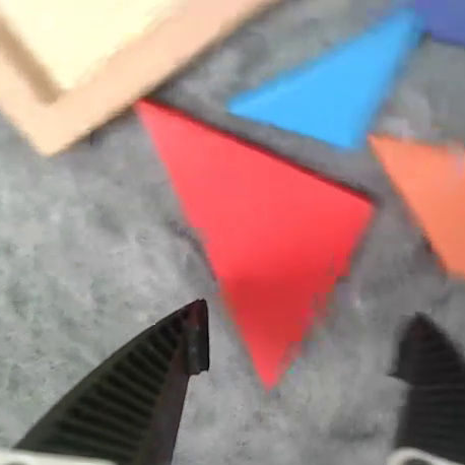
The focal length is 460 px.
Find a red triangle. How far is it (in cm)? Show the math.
Position in the image: (280, 230)
Opposite edges: (204, 245), (337, 185)
Size in pixels = sqrt((337 - 204)^2 + (245 - 185)^2) = 146 px
Physical size: about 4.1 cm
Distance = focal length * physical size / size in pixels = 460 * 4.1 / 146 = 12.9 cm
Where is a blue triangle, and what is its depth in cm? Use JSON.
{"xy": [328, 101], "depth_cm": 11.5}
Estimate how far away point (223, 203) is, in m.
0.126
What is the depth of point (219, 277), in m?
0.135
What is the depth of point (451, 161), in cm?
12.2
